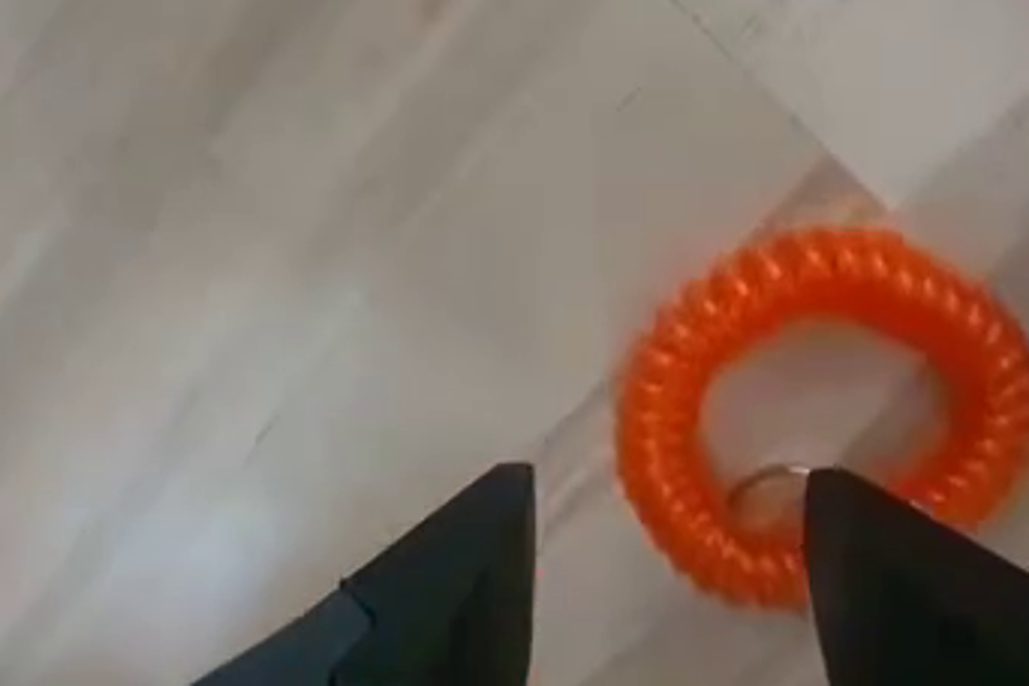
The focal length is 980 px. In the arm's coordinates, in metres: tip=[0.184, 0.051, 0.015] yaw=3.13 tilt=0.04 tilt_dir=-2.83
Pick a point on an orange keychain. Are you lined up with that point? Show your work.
Orange keychain: pixel (834, 272)
Spot straight below the gripper: (670, 440)
Gap right in the picture ≈ 0.021 m
Gap up in the picture ≈ 0.023 m
Picture right, in the arm's axes = (cos(yaw), sin(yaw)) = (cos(3.13), sin(3.13)) = (-1.000, 0.012)
Picture up, in the arm's axes = (-sin(yaw), cos(yaw)) = (-0.012, -1.000)
Move = gap right × picture right + gap up × picture up = 0.021 × (-1.000, 0.012) + 0.023 × (-0.012, -1.000) = (-0.021, -0.023) m
Goal = tip + move = (0.184, 0.051) + (-0.021, -0.023) = (0.163, 0.028) m
Distance to move = √((-0.021)² + (-0.023)²) = 0.031 m
Lined up (within 0.02 m)? 0.031 ≥ 0.02, so no
